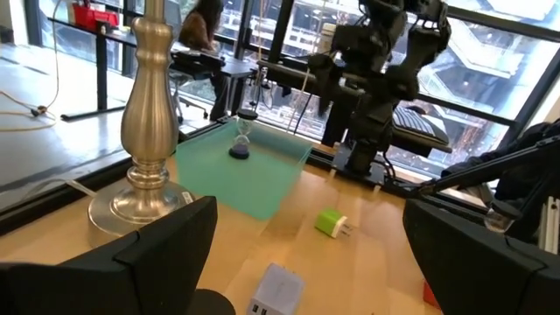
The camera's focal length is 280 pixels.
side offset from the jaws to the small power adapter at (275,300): left: 0.02 m
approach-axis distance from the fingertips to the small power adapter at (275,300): 0.12 m
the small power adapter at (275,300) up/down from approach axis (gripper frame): down: 0.18 m
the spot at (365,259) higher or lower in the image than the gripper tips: lower
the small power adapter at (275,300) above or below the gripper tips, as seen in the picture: below
